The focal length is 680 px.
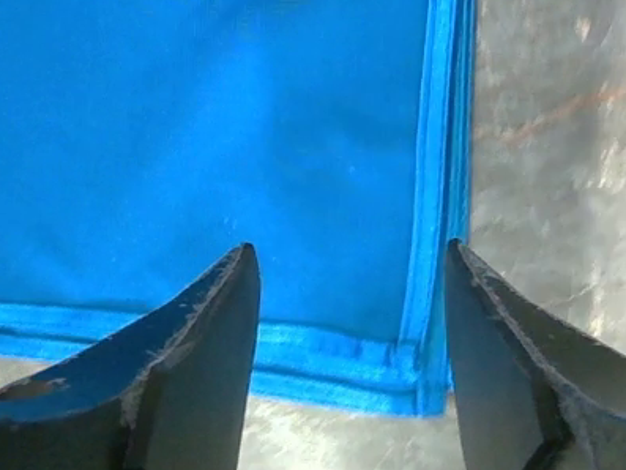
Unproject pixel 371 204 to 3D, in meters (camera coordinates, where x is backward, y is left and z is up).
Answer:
(-0.216, -0.019, 0.010)

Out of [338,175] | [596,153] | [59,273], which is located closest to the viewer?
[596,153]

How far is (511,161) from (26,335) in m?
0.194

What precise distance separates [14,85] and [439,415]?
0.616ft

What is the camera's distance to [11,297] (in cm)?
27.3

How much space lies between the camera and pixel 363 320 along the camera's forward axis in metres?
0.228

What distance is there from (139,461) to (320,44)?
15.9 centimetres

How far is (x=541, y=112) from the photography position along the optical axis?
0.193m

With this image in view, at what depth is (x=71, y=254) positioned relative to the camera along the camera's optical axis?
25.9 cm

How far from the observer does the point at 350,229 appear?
220mm

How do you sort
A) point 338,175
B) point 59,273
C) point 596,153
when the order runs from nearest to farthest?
point 596,153
point 338,175
point 59,273

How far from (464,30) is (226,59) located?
0.250 feet

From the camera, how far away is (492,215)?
0.207 meters

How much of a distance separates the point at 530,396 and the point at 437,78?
136 millimetres

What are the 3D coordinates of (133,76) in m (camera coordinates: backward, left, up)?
(-0.230, 0.060, 0.054)

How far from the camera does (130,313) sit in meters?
0.258

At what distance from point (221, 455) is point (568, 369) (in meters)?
0.058

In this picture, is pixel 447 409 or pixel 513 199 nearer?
pixel 513 199

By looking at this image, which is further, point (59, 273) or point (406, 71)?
point (59, 273)

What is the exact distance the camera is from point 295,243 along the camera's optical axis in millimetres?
228

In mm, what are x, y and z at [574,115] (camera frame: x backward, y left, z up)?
(-190, -76, 34)

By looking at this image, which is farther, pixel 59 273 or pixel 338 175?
pixel 59 273

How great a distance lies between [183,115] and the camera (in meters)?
0.228
